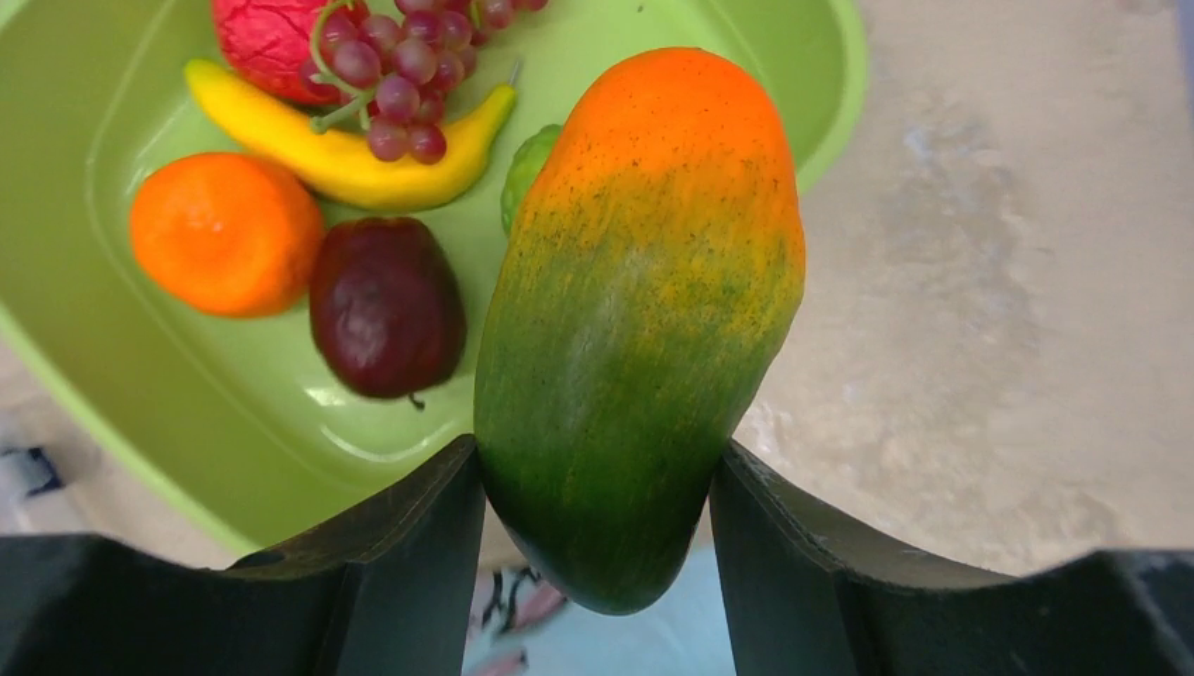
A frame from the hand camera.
Input: Any idea how wide the dark plum is?
Output: 0.064 meters.
Input: The banana and the green-and-orange mango-like fake fruit: which of them is farther from the lens?
Output: The banana.
Input: How much jaw opening does the green-and-orange mango-like fake fruit require?
Output: 0.054 meters.
Input: How far does the camera sit from the green tray?
Output: 0.266 meters.
Input: How far does the dark plum lie from the point of view of this shot?
Output: 0.257 meters.
